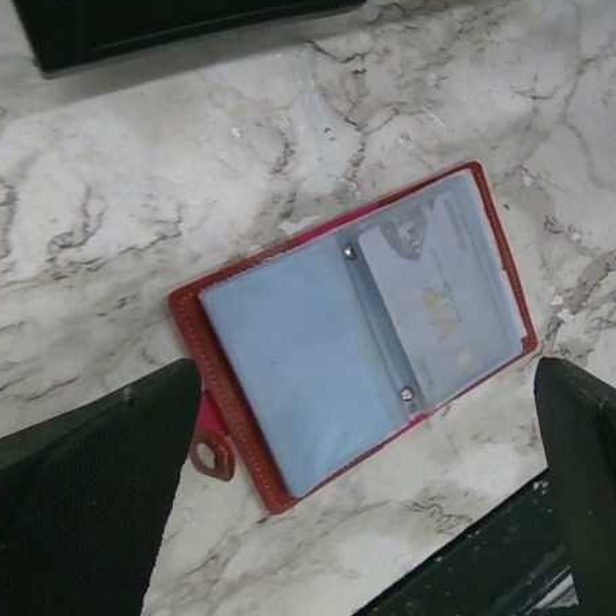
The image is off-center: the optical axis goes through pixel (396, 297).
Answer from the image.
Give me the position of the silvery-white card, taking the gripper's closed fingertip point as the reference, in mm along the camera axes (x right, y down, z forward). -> (20, -37, 119)
